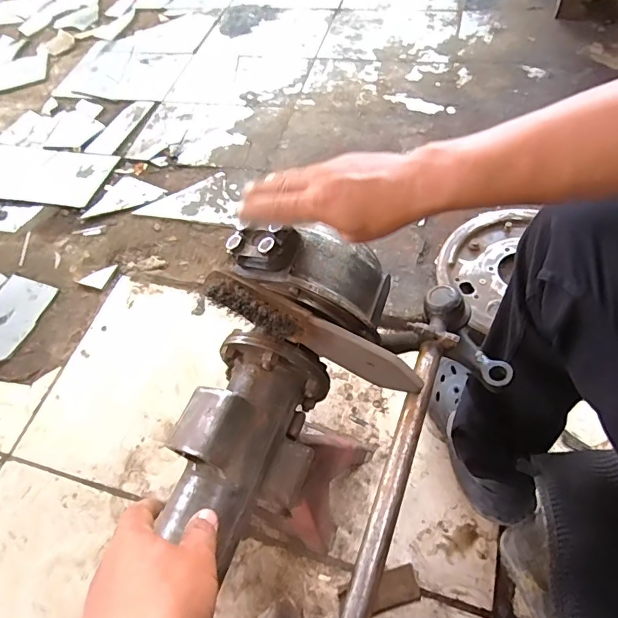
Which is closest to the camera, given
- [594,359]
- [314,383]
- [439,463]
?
[594,359]

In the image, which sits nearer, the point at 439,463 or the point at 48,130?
the point at 439,463

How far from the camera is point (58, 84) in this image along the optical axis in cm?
133.9

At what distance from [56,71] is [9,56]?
0.180 meters

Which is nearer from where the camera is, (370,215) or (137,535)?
(137,535)

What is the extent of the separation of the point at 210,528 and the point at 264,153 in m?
0.985

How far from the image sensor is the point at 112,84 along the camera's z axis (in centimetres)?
133.2

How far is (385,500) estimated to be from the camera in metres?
0.380

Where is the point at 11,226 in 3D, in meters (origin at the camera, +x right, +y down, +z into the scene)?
(-0.690, -0.191, 1.069)

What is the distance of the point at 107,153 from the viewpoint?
116.2 cm

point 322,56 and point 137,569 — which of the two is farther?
point 322,56

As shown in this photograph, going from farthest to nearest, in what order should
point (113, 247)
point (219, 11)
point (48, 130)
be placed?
point (219, 11) > point (48, 130) > point (113, 247)

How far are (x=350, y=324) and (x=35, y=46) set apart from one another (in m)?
1.597

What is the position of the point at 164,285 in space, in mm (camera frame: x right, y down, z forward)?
(-296, -48, 947)

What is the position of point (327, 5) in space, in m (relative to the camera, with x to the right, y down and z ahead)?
(0.060, -0.966, 1.465)

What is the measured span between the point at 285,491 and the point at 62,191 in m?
0.983

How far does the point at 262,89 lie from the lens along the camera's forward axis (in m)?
1.269

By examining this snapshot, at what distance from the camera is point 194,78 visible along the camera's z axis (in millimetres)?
1323

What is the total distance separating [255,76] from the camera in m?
1.289

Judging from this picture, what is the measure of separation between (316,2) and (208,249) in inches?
39.92

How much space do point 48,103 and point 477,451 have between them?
1.388m

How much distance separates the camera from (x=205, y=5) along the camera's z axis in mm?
1525

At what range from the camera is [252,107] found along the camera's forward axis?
4.031ft
